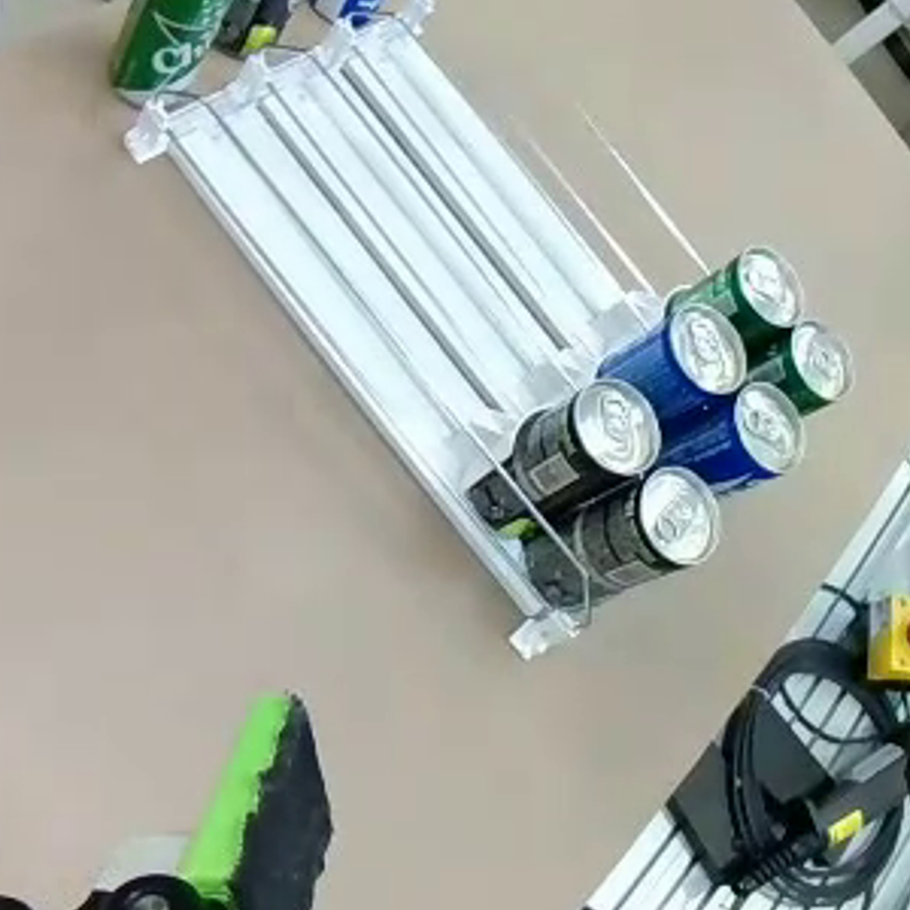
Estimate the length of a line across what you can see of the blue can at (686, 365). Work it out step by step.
True size ≈ 6.1 cm
Endpoints: (643, 396), (735, 332)
Apparent size = √((735 − 643)² + (396 − 332)²) = 112 px
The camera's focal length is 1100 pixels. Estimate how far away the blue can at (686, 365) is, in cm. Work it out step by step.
Depth = focal length × true size / apparent size = 1100 × 6.1 / 112 = 59.9 cm
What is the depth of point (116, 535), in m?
0.516
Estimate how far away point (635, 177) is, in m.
0.814
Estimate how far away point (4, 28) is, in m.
1.545
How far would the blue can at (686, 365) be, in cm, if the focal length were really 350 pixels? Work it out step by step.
Depth = focal length × true size / apparent size = 350 × 6.1 / 112 = 19.1 cm
